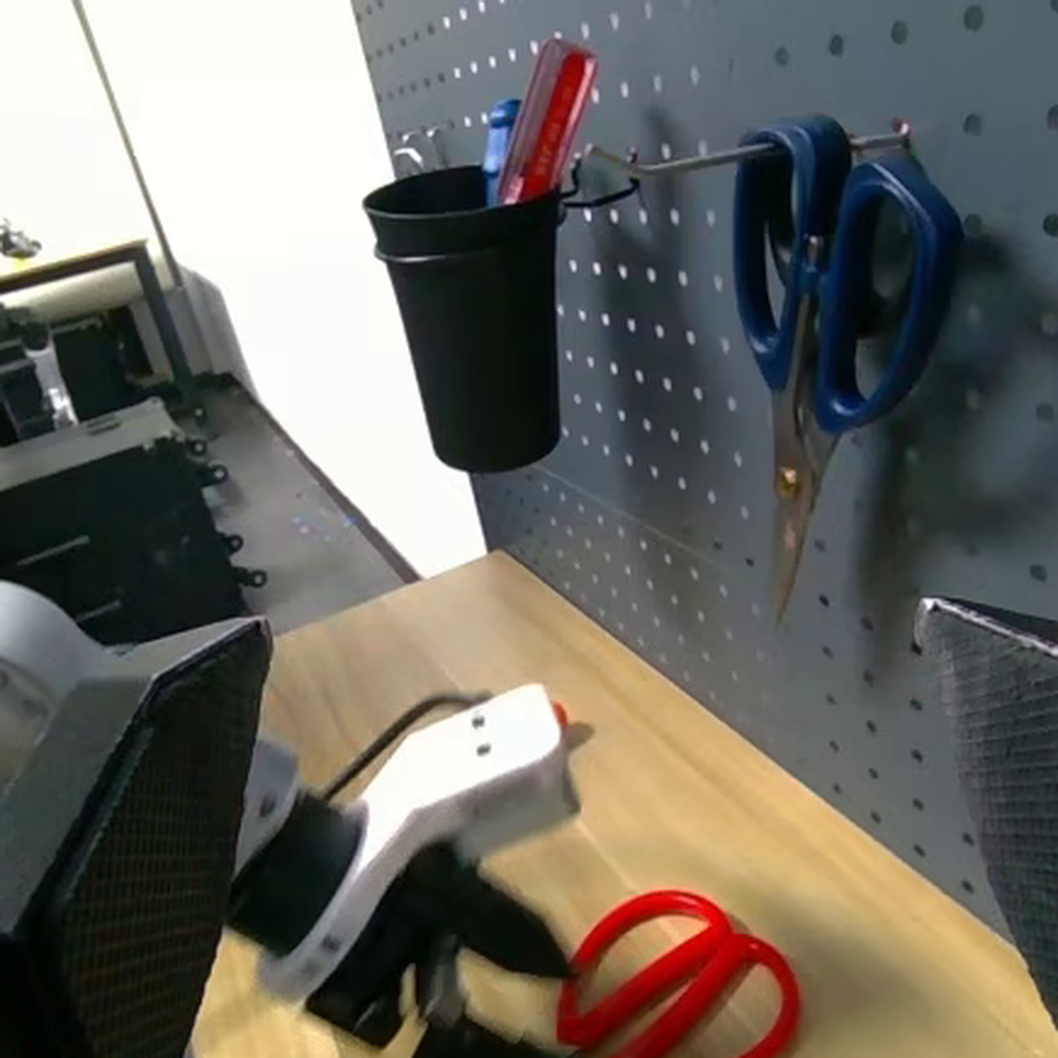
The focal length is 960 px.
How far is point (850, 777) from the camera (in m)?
0.413
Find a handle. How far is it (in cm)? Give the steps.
Position in the image: (893, 181)
Opposite edges: (861, 423), (914, 161)
Size in the image = sqrt((914 - 861)^2 + (423 - 161)^2) = 267 px
Physical size ≈ 6.8 cm
Depth = focal length * physical size / size in the image = 960 * 6.8 / 267 = 24.4 cm
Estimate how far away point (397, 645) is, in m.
0.687
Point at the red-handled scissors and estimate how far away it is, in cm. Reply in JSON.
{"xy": [708, 961], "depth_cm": 38.3}
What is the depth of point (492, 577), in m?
0.745
